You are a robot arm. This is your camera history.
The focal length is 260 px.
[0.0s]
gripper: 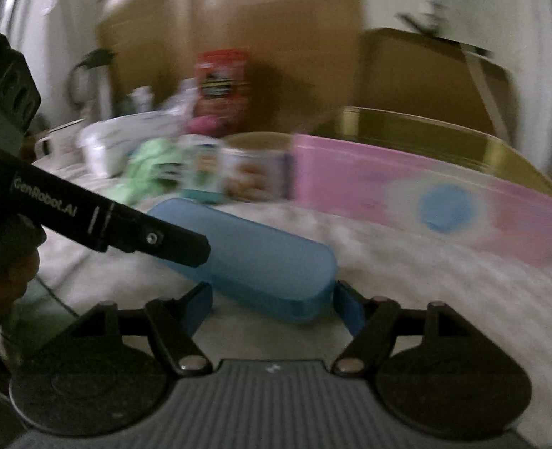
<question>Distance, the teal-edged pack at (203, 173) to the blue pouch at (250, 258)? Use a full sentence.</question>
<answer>A straight line from the teal-edged pack at (203, 173) to the blue pouch at (250, 258) would be 0.184 m long.</answer>
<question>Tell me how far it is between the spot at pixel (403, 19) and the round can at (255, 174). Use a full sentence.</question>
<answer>The direct distance between the spot at pixel (403, 19) and the round can at (255, 174) works out to 0.488 m.</answer>
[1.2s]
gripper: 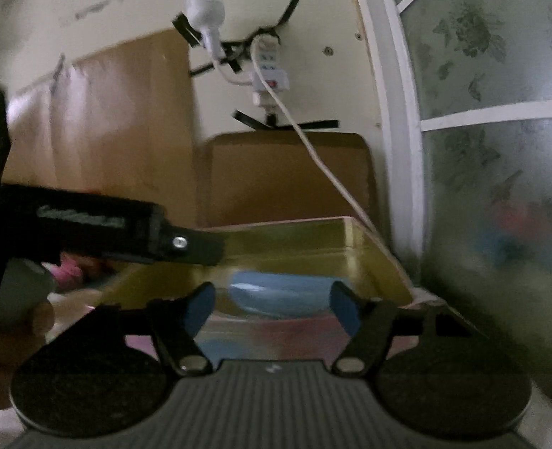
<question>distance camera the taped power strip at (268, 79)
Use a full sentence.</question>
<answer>The distance from the camera to the taped power strip at (268, 79) is 0.449 m.</answer>
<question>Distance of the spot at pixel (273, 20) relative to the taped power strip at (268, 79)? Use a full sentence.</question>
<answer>The distance of the taped power strip at (268, 79) from the spot at pixel (273, 20) is about 0.194 m.</answer>
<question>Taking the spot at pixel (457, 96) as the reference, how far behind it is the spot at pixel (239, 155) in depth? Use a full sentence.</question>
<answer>Relative to the spot at pixel (457, 96), the spot at pixel (239, 155) is further back by 0.190 m.</answer>
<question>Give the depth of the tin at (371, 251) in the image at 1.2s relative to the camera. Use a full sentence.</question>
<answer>From the lens, the tin at (371, 251) in the image at 1.2s is about 0.324 m away.</answer>
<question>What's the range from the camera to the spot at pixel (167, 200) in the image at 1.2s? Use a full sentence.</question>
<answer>In camera coordinates, the spot at pixel (167, 200) in the image at 1.2s has a depth of 0.543 m.</answer>
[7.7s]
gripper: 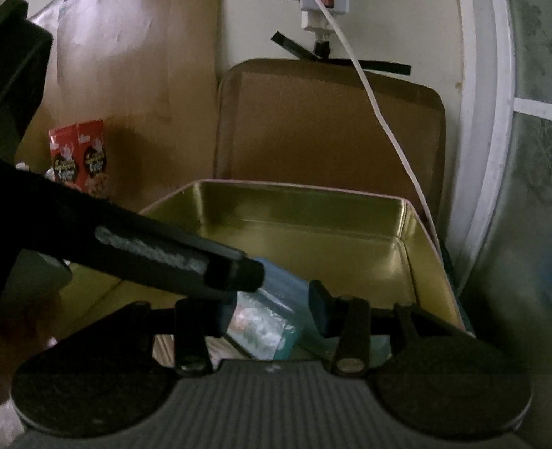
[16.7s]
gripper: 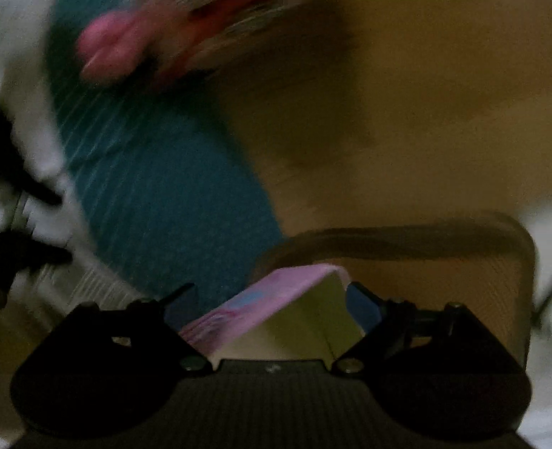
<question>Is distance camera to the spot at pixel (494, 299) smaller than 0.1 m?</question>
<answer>No</answer>
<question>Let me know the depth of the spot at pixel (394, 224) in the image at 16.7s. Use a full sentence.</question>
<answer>The spot at pixel (394, 224) in the image at 16.7s sits 0.230 m from the camera.</answer>
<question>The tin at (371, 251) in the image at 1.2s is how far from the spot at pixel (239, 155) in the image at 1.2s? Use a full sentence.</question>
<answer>Between the spot at pixel (239, 155) in the image at 1.2s and the tin at (371, 251) in the image at 1.2s, the distance is 0.323 m.</answer>
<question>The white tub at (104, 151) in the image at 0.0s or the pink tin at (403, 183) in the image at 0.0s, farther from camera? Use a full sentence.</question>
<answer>Of the two, the white tub at (104, 151) in the image at 0.0s and the pink tin at (403, 183) in the image at 0.0s, the farther is the white tub.</answer>
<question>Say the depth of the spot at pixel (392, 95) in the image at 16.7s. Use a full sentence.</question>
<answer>Looking through the camera, the spot at pixel (392, 95) in the image at 16.7s is about 0.177 m away.</answer>
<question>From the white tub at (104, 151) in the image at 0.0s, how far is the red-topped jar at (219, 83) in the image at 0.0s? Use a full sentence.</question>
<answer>The estimated distance from the red-topped jar at (219, 83) in the image at 0.0s to the white tub at (104, 151) in the image at 0.0s is 0.256 m.</answer>
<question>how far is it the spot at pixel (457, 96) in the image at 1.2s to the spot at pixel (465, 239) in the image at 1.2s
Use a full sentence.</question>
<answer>Measured in 3D, the distance from the spot at pixel (457, 96) in the image at 1.2s to the spot at pixel (465, 239) in the image at 1.2s is 0.244 m.</answer>
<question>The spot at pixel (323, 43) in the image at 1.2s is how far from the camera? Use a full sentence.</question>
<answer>Looking through the camera, the spot at pixel (323, 43) in the image at 1.2s is about 0.496 m away.</answer>
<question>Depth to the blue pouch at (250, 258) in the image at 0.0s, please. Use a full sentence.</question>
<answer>The blue pouch at (250, 258) in the image at 0.0s is at a depth of 0.119 m.</answer>
